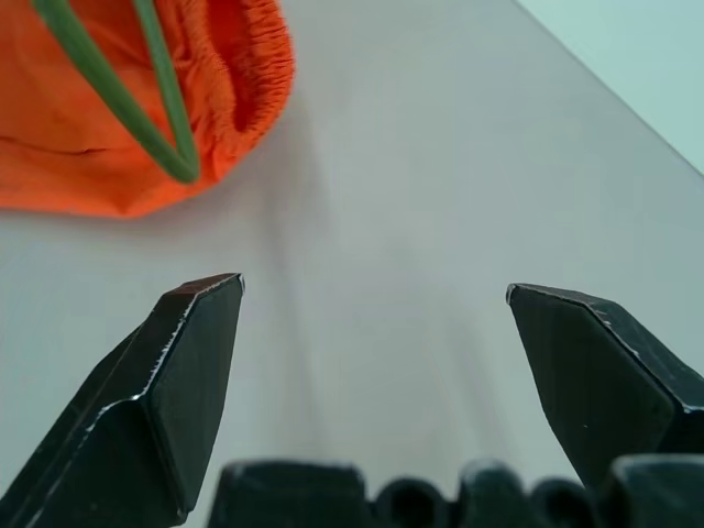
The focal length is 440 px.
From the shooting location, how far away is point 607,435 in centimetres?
6.8

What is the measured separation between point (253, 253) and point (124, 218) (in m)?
0.053

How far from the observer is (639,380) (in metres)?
0.062

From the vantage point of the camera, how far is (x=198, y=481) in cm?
7.2

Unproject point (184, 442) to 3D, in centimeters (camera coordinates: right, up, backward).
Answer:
(-2.5, -2.7, -6.6)

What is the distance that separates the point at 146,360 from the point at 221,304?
0.026 meters

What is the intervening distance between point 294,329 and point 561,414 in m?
0.110

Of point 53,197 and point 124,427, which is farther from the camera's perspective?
point 53,197

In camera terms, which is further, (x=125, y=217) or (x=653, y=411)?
(x=125, y=217)

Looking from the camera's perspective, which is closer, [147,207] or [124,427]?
[124,427]

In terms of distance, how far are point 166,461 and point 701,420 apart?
72 millimetres

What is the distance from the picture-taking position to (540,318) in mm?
89

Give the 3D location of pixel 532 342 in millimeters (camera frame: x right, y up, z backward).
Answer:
(40, -17, -92)

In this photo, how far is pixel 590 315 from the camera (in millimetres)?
71

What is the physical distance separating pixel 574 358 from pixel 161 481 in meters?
0.070

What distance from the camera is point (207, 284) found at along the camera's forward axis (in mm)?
86

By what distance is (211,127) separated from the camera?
16.7cm

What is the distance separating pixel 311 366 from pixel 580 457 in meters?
0.105

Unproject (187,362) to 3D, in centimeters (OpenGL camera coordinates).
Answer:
(-2.5, -1.5, -6.7)

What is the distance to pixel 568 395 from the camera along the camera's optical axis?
0.078 metres

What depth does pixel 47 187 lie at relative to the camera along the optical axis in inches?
6.65
